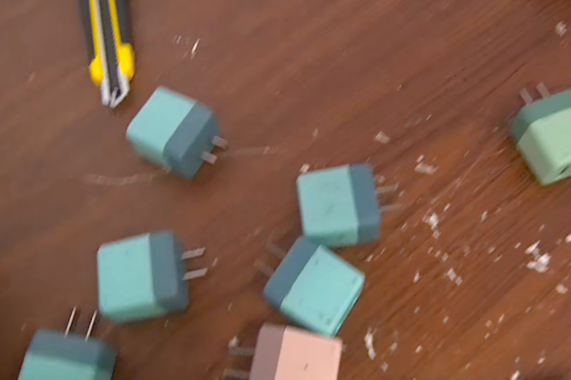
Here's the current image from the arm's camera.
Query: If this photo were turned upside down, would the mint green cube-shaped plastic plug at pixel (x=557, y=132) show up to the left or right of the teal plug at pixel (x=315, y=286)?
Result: left
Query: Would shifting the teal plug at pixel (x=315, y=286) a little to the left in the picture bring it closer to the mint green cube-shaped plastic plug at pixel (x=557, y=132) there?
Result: no
